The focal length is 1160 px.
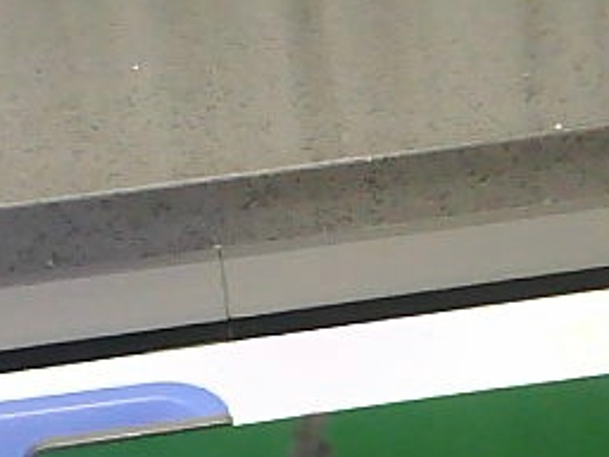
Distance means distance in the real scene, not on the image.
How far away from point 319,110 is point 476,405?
26.1cm

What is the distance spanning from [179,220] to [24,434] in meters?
0.133

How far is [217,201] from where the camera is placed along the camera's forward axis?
22.95 inches

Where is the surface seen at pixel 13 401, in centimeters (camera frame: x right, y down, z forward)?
(-13.3, 7.9, 52.9)

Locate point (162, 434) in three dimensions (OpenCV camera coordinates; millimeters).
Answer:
(-53, 77, 431)

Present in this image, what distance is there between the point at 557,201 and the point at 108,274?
23.5 cm

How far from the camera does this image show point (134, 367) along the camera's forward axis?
607 mm

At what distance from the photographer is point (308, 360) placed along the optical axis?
0.599 meters

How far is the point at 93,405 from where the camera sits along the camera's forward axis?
521 mm

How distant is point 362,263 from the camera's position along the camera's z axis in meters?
0.612

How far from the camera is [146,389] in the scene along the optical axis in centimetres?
52.8

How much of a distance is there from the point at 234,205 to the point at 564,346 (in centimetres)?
18.0

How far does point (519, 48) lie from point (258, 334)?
240 mm

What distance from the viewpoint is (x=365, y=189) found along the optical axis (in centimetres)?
59.0

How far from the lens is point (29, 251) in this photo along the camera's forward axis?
0.585 meters

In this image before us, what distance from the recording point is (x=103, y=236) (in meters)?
0.586

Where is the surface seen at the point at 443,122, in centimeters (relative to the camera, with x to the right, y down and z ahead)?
(7.3, -5.5, 61.7)
